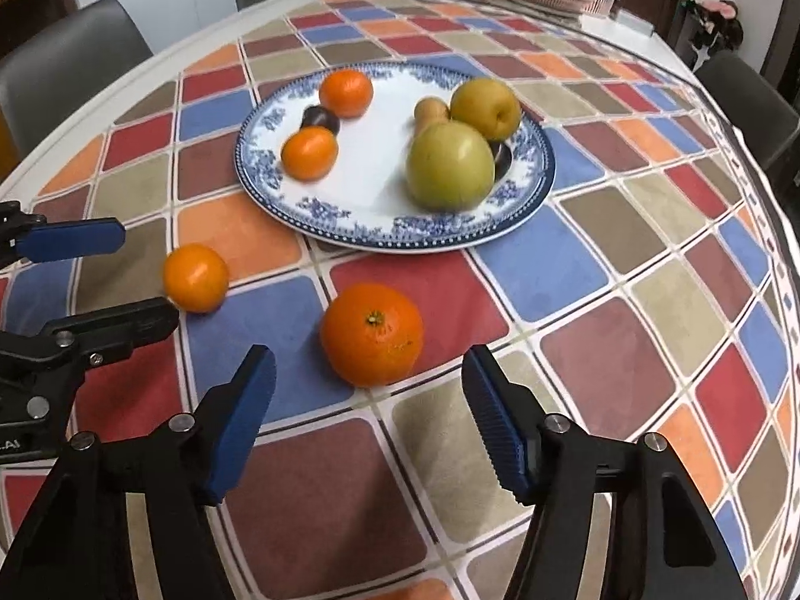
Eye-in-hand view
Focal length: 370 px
Question: What's the grasp width for the larger orange @ 371,334?
Answer: 4.0 centimeters

Question: Which one is closer up, the larger orange @ 371,334 or the smaller orange @ 195,277?
Answer: the larger orange

Question: what depth is the blue-patterned white plate at
Answer: 20.3 centimeters

Question: In the actual world, the blue-patterned white plate @ 364,206 is how far from the smaller orange @ 195,277?
Answer: 9.9 centimeters

